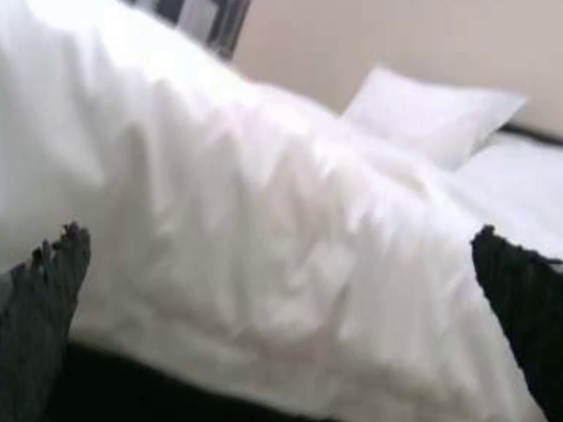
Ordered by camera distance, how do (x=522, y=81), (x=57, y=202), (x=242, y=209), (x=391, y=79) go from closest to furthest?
(x=57, y=202) < (x=242, y=209) < (x=522, y=81) < (x=391, y=79)

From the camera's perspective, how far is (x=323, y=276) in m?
0.429

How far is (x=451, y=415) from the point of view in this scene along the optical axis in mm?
571

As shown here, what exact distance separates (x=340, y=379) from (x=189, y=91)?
10.83 inches

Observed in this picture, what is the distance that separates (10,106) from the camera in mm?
316

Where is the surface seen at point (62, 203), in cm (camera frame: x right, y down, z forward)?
(-16.7, -0.4, 35.1)

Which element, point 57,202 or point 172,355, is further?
point 172,355

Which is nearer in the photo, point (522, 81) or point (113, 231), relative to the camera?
point (113, 231)

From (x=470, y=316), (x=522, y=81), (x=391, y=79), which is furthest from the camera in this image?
(x=391, y=79)

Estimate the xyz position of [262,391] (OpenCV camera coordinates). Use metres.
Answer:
(-0.019, 0.139, 0.481)

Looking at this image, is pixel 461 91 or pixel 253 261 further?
pixel 461 91

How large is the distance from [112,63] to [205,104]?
0.079m

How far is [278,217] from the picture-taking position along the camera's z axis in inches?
16.04

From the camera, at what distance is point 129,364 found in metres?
0.484

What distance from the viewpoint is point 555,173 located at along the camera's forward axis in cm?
98.8

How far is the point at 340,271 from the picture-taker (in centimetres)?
43.3

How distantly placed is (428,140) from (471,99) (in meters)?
0.149

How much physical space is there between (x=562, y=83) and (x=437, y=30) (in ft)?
1.401

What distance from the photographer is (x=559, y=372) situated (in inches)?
3.95

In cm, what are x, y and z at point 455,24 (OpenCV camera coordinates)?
(56.3, -45.4, 162.8)

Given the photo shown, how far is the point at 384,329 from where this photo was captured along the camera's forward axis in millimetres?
466

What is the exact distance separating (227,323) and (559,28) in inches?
52.80

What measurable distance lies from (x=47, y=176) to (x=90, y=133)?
0.039 m
